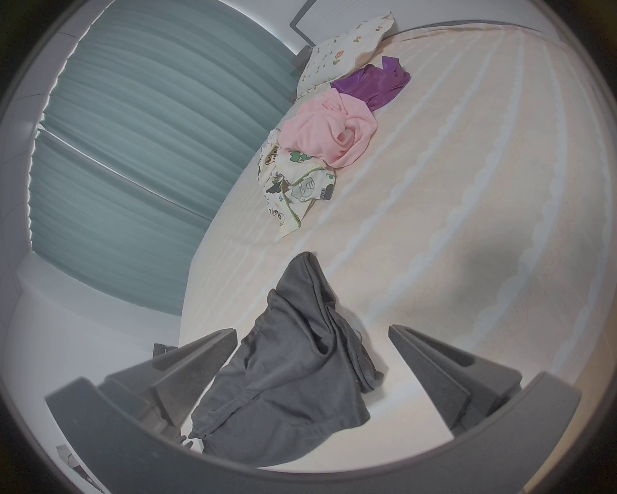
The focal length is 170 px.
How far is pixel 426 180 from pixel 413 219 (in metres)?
0.054

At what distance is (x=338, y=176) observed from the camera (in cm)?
27.1

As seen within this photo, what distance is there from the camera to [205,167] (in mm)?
1224

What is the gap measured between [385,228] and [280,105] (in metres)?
1.607

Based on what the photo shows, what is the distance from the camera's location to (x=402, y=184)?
7.08 inches

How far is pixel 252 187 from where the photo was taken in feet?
2.108

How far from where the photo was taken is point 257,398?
19.1 centimetres

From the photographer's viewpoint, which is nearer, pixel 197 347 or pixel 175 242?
pixel 197 347

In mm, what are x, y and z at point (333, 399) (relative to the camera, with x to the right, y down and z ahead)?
(23, 135, 115)

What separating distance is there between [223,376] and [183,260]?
70.33 inches

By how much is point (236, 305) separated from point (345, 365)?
30.7 cm

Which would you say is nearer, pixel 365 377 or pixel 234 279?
pixel 365 377

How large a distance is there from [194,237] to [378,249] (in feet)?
6.012

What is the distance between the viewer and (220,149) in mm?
1195

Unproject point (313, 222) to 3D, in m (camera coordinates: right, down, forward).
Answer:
(0.010, -0.041, 0.271)

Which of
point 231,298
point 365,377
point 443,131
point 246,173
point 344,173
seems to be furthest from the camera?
point 246,173

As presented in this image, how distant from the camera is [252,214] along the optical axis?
0.508m

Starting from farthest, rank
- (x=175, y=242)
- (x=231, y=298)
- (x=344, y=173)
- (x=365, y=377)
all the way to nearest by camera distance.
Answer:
(x=175, y=242) → (x=231, y=298) → (x=344, y=173) → (x=365, y=377)

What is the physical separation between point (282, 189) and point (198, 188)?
143.2 cm

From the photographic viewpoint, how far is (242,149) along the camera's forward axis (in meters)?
1.274

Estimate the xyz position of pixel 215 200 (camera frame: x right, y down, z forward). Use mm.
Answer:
(-871, -445, 1423)

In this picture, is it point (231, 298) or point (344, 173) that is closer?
point (344, 173)

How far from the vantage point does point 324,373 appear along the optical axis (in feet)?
0.458
